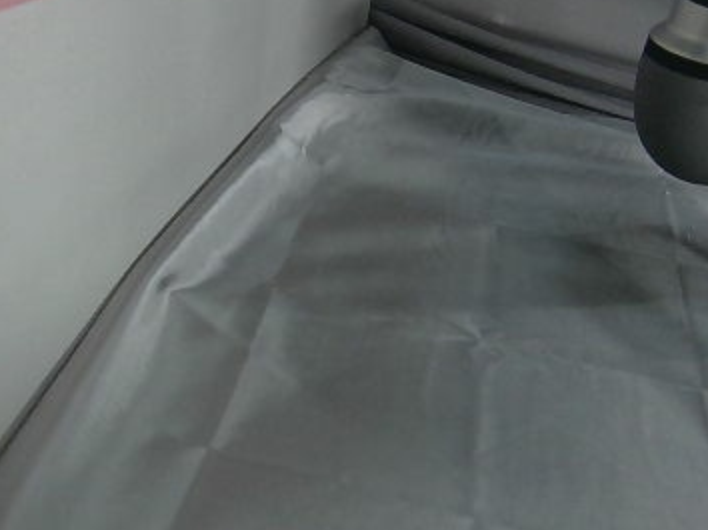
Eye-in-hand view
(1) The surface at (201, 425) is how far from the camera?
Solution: 25.4 inches.
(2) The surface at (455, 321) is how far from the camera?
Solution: 31.9 inches.
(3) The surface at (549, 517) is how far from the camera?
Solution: 25.3 inches.
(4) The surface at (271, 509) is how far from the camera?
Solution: 23.5 inches.
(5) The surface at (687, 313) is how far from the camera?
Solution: 35.3 inches.
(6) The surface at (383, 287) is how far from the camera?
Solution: 32.7 inches.
